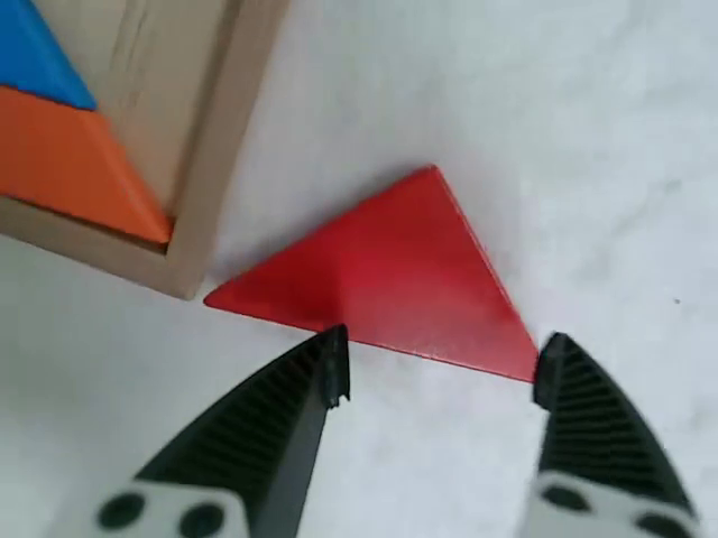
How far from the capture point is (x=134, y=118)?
4.71 inches

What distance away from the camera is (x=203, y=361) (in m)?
0.141

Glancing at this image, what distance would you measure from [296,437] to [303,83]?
80 millimetres

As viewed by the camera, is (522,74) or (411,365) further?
(411,365)

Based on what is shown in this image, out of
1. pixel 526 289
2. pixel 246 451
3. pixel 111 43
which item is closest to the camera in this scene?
pixel 246 451

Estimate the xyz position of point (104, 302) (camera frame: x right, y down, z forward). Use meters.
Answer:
(-0.071, 0.009, 0.135)

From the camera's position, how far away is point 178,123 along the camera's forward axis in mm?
120

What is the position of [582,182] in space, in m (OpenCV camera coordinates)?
(0.054, -0.022, 0.128)

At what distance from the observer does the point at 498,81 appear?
12.1 centimetres

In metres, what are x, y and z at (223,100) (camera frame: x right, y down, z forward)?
(-0.034, -0.039, 0.117)

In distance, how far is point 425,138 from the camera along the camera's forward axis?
0.124 metres

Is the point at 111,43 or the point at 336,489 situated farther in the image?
the point at 336,489

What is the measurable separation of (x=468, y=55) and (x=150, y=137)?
0.078 m

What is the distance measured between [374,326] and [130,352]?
0.068 metres

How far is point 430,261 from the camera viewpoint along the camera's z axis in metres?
0.128

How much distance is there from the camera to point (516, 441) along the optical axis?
5.92 inches

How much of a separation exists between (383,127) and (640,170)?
66 mm

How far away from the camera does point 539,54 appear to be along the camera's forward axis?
0.119m

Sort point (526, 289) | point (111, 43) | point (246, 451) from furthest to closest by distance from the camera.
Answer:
point (526, 289) > point (111, 43) > point (246, 451)

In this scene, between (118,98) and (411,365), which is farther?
(411,365)

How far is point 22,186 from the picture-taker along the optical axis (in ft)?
0.396

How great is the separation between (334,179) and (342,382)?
50mm

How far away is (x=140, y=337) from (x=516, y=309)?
103 millimetres
